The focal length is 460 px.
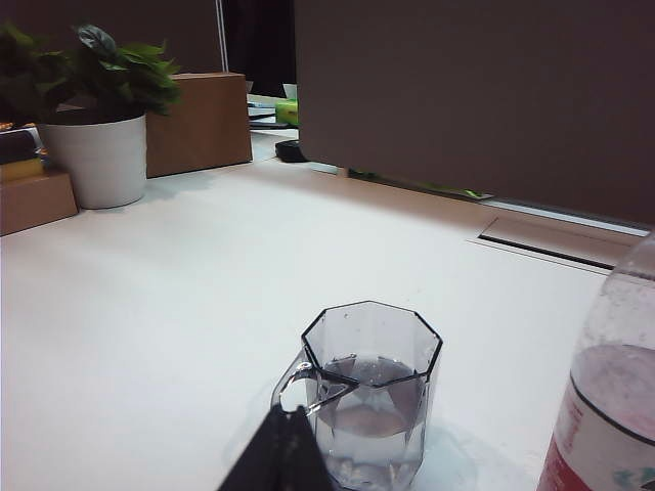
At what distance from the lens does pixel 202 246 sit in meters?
0.62

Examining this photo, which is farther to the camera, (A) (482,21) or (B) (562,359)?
(A) (482,21)

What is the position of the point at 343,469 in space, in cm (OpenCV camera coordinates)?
(0.6, 13.0, 26.9)

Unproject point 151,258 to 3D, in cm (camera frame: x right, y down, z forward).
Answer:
(-22.9, 1.8, 59.0)

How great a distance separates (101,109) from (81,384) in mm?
504

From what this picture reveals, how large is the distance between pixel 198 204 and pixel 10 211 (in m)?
0.26

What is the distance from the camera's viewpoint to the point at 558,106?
0.64 meters

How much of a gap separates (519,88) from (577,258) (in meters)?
0.25

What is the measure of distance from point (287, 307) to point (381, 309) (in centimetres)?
20.4

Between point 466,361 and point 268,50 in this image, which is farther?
point 268,50

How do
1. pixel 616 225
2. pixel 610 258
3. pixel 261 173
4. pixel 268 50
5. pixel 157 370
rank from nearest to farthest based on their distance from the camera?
pixel 157 370
pixel 610 258
pixel 616 225
pixel 261 173
pixel 268 50

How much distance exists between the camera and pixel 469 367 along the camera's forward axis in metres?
0.40

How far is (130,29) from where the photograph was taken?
1096 mm

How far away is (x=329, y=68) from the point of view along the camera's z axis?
832 millimetres

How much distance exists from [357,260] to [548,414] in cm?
29.0

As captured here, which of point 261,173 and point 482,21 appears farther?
point 261,173

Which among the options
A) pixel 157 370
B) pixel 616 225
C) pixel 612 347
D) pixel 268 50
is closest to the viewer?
pixel 612 347

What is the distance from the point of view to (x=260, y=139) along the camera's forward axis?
121.9 centimetres

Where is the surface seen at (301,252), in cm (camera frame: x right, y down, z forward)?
(-4.2, 1.1, 61.0)

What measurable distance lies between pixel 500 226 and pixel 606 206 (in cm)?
14.3

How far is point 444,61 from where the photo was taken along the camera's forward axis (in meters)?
0.71

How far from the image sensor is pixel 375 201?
2.596 ft

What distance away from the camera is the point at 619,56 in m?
0.58
